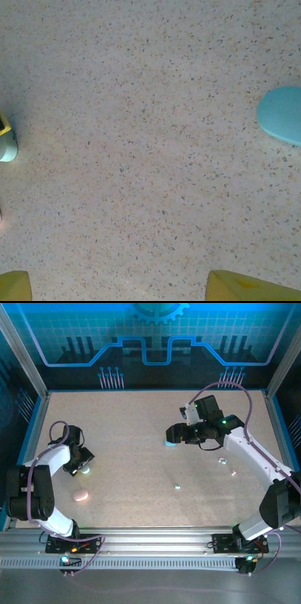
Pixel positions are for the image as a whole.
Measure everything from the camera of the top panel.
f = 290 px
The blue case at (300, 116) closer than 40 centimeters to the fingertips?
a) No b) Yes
b

